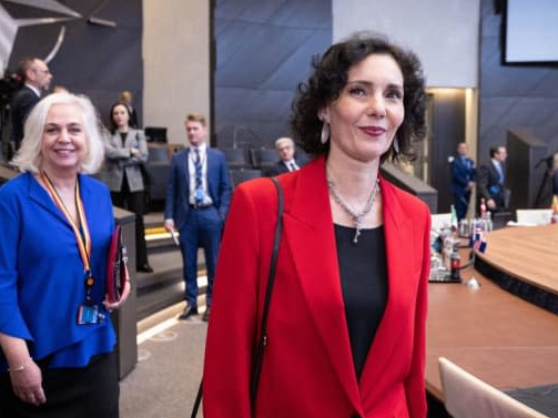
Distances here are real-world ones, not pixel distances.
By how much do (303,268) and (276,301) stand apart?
0.27 ft

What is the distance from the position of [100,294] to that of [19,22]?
759 cm

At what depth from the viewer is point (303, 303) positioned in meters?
1.23

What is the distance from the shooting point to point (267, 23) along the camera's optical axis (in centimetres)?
1127

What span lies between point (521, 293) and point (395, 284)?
2033 millimetres

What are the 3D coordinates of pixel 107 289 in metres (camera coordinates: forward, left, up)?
(1.90, 0.53, -0.25)

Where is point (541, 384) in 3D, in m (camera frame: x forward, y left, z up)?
(1.90, -0.78, -0.52)

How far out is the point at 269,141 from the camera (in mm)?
11388

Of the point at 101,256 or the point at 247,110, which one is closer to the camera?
the point at 101,256

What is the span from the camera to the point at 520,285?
3.08 m

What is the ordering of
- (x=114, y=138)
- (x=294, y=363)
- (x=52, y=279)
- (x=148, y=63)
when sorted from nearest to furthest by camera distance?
(x=294, y=363), (x=52, y=279), (x=114, y=138), (x=148, y=63)

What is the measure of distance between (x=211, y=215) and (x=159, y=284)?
100cm

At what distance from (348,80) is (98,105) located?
8.85 m

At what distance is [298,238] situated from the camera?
1.27m

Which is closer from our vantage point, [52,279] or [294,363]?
[294,363]

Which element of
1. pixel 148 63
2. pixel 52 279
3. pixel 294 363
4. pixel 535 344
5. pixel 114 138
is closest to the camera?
pixel 294 363

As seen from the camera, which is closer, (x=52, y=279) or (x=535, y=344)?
(x=52, y=279)

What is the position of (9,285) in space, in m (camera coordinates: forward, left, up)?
(1.76, 0.78, -0.22)

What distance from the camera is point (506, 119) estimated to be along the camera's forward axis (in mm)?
12501

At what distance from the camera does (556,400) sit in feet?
5.64

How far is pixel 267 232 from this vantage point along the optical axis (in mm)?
1265

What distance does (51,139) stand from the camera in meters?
1.89

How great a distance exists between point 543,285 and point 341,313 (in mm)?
1954
